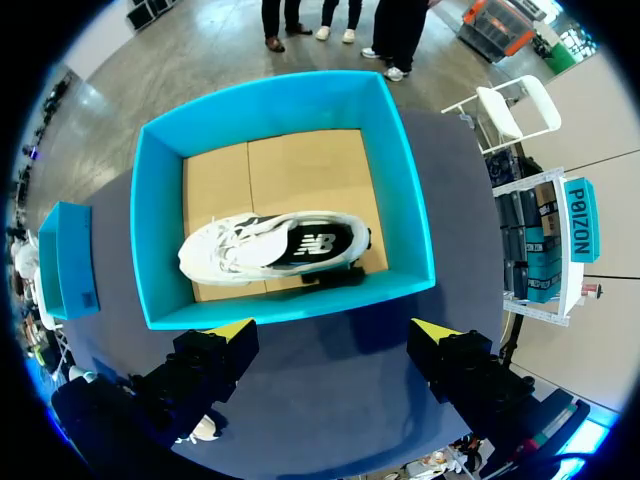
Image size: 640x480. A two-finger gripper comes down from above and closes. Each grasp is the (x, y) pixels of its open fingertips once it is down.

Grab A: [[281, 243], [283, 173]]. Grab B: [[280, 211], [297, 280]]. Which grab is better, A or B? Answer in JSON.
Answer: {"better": "B", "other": "finger_hits_object"}

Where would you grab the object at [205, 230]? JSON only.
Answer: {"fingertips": [[278, 209], [280, 283]]}

